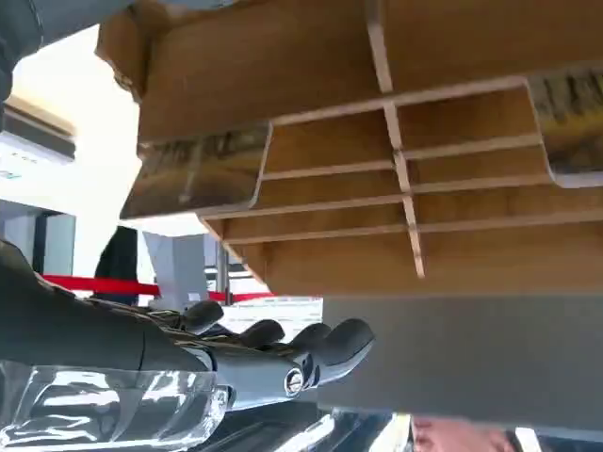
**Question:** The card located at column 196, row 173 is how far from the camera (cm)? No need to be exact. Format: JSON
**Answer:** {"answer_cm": 15}

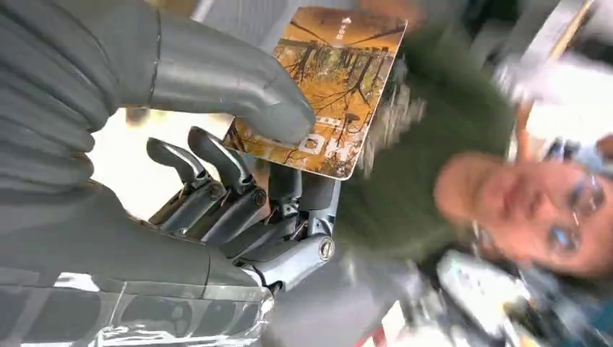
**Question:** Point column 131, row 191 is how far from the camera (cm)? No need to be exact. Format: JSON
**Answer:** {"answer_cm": 45}

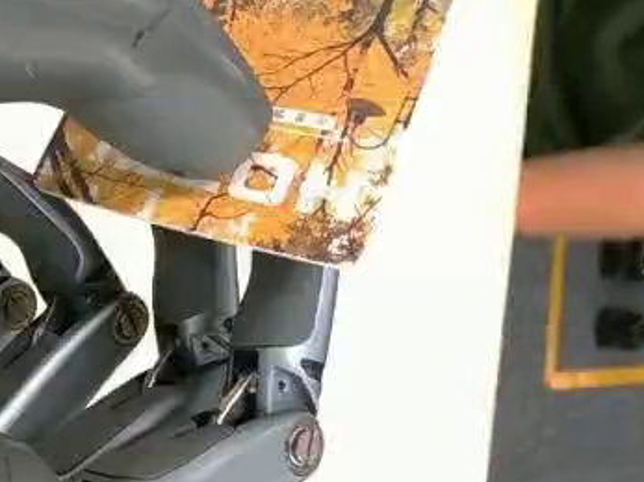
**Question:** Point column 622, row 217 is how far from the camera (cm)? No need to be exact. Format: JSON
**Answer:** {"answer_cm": 64}

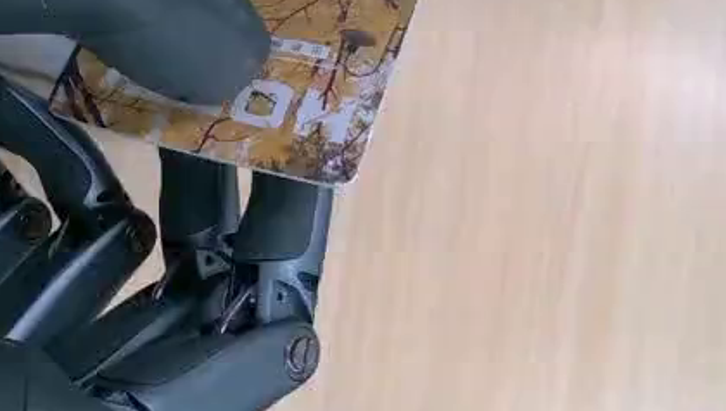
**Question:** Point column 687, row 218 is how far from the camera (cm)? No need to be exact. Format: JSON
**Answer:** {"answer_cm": 35}

